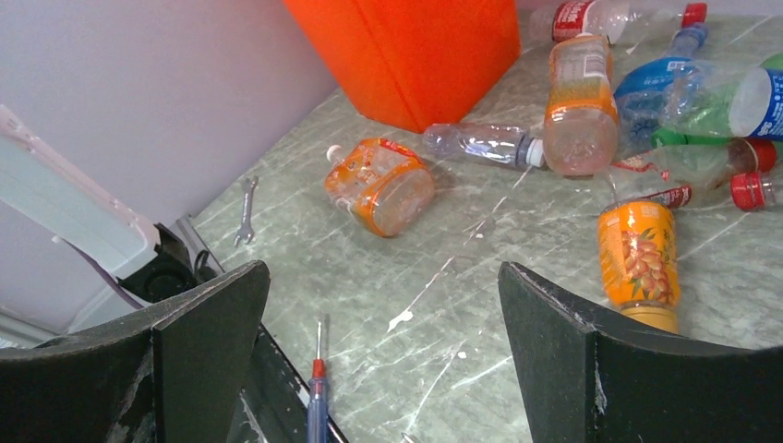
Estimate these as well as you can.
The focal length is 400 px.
> Where would the red cap at (x=746, y=182) land, bottom or top, once the image is given a quarter-turn clockwise?
bottom
> If I want a cropped picture showing the white cap at (x=534, y=159) without the bottle at (x=379, y=184), should I cut from the left or right side?
left
> In the camera image, is it false that the white cap at (x=534, y=159) isn't on the bottle at (x=379, y=184)'s right?
yes
